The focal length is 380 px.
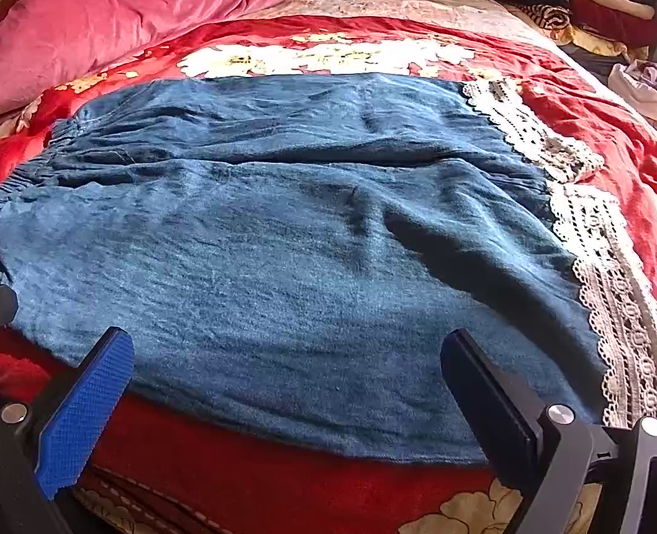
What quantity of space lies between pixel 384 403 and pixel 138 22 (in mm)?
715

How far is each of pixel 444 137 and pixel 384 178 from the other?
0.335 ft

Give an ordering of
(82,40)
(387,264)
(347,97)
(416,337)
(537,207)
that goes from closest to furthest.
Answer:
(416,337) → (387,264) → (537,207) → (347,97) → (82,40)

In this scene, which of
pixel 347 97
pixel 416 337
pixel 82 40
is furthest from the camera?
pixel 82 40

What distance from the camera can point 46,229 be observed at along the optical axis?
21.4 cm

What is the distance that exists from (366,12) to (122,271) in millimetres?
898

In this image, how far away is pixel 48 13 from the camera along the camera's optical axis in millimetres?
360

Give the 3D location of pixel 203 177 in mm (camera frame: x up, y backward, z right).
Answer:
(63, -256, -88)

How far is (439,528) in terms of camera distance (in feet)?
0.48

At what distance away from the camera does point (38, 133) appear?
1.050 feet

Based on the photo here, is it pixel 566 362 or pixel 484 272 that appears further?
pixel 484 272

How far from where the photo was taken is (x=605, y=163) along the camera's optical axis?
0.28m

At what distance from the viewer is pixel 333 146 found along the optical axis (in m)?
0.26

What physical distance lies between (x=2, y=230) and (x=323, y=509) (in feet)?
0.89

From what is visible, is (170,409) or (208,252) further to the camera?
(208,252)

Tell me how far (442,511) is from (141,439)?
0.15 m

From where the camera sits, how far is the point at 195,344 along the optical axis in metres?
0.18

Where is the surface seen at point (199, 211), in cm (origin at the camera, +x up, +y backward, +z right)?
(3.5, -23.1, -8.2)

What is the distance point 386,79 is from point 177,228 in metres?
0.28

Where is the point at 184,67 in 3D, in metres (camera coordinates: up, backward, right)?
(0.241, -0.395, -0.172)

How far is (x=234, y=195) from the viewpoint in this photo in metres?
0.24

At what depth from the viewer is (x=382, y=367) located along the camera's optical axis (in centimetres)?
17.0

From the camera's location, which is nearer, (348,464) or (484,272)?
(348,464)
